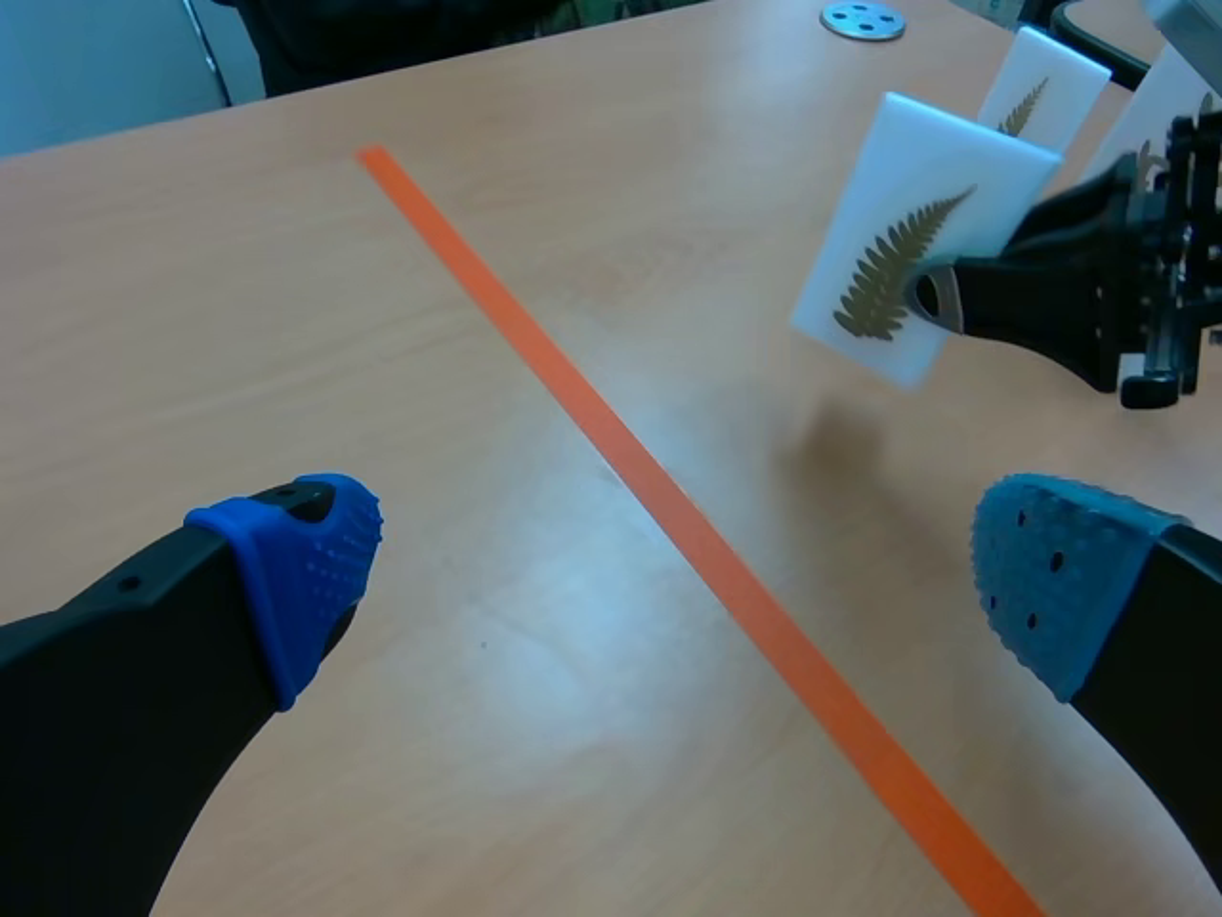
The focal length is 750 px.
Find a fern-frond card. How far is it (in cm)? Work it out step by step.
Pixel: (940, 186)
Endpoints: (868, 365), (975, 124)
Size in the image = √((975 − 868)² + (365 − 124)²) = 264 px
Actual size ≈ 10.1 cm
Distance from the camera = focal length × actual size / size in the image = 750 × 10.1 / 264 = 28.7 cm
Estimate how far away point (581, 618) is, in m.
0.297
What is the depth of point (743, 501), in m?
0.335
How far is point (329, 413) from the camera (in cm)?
35.1
